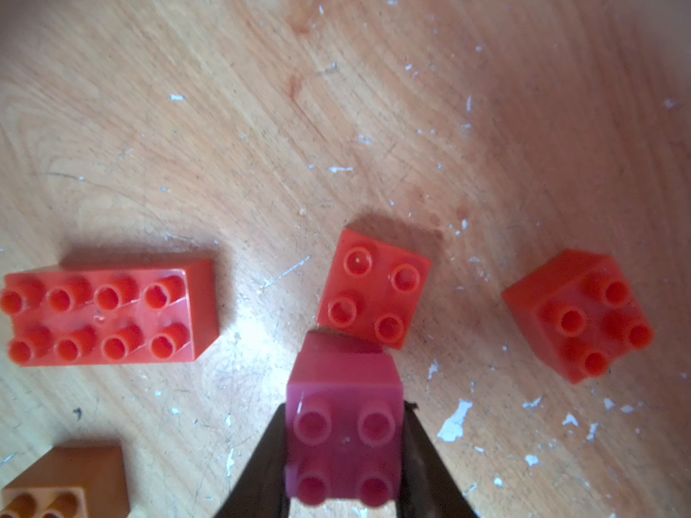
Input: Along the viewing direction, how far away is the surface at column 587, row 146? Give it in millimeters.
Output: 108 mm
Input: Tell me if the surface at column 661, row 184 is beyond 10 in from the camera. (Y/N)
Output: N
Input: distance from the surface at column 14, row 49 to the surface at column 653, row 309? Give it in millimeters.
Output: 261 mm
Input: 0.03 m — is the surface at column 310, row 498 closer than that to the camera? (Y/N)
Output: N
